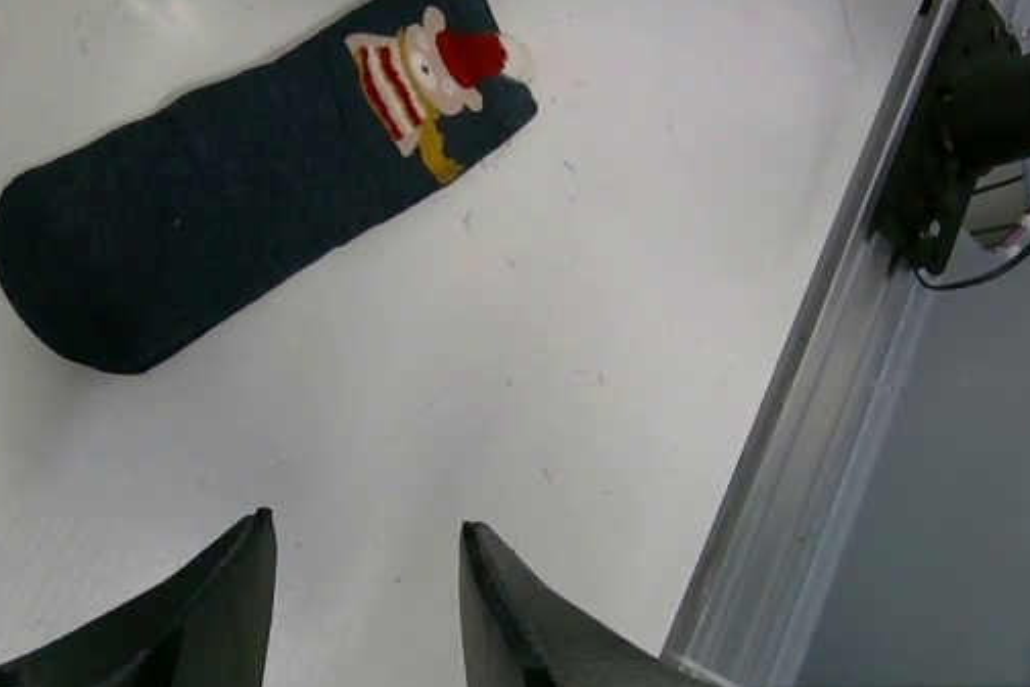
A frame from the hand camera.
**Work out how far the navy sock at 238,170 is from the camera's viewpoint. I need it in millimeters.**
316 millimeters

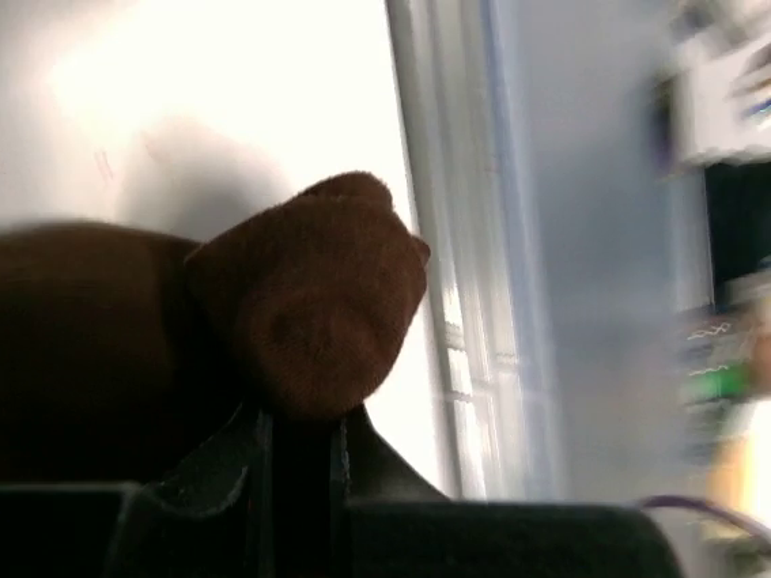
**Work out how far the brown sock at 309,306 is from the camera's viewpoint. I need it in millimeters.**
104 millimeters

